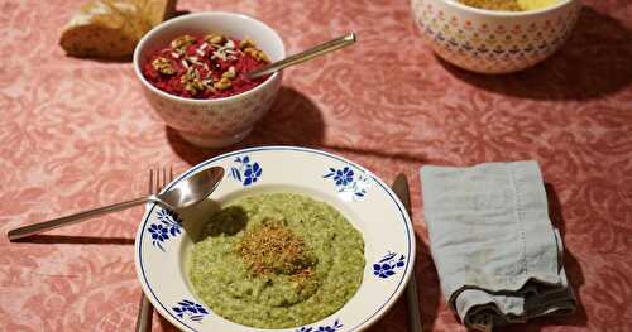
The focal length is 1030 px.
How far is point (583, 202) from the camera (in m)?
0.929
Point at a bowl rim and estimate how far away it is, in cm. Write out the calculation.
Location: (187, 18)
Endpoints: (133, 59), (285, 54)
Size in pixels = √((285 − 133)² + (59 − 54)²) = 152 px
Physical size ≈ 14.3 cm
Distance from the camera = focal length × physical size ÷ size in pixels = 1030 × 14.3 ÷ 152 = 96.9 cm
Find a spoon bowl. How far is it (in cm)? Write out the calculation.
Location: (192, 188)
Endpoints: (163, 203), (223, 173)
Size in pixels = √((223 − 163)² + (203 − 173)²) = 67 px
Physical size ≈ 5.7 cm
Distance from the camera = focal length × physical size ÷ size in pixels = 1030 × 5.7 ÷ 67 = 87.6 cm
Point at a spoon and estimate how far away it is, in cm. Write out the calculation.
Location: (167, 200)
Endpoints: (8, 235), (220, 179)
Size in pixels = √((220 − 8)² + (235 − 179)²) = 219 px
Physical size ≈ 18.6 cm
Distance from the camera = focal length × physical size ÷ size in pixels = 1030 × 18.6 ÷ 219 = 87.5 cm
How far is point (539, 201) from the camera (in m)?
0.885
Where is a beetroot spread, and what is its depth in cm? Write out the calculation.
Location: (205, 67)
Endpoints: (143, 71), (268, 62)
Size in pixels = √((268 − 143)² + (71 − 62)²) = 125 px
Physical size ≈ 11.5 cm
Distance from the camera = focal length × physical size ÷ size in pixels = 1030 × 11.5 ÷ 125 = 94.8 cm
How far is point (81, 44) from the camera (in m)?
1.058
